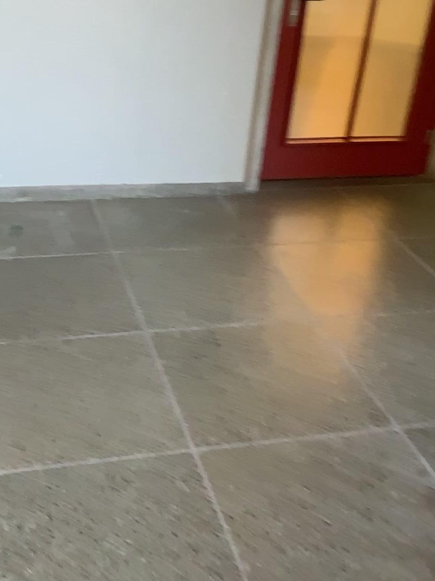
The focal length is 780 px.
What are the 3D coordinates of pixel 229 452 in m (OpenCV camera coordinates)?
(0.03, 0.49, 2.37)

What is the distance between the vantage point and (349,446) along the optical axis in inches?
96.9

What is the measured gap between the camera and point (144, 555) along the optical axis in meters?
2.00

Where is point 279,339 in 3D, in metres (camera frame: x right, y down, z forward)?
(0.24, 0.19, 2.97)

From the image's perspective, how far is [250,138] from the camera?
13.4 feet

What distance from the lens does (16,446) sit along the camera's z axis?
2289 mm

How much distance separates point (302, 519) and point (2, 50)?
252 cm

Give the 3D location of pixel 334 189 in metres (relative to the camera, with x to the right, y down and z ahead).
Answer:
(0.66, -0.57, 4.40)

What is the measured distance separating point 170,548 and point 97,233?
1.90 meters

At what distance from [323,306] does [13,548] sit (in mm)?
1689

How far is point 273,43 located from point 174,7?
55cm

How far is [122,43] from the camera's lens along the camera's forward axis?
3.67 m

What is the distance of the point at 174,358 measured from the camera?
9.15 ft

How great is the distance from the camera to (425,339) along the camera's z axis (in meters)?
3.07

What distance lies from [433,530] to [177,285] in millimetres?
1478

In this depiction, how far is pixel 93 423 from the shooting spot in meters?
2.42

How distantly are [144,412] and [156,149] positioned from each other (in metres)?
1.87

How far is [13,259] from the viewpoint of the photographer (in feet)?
10.9
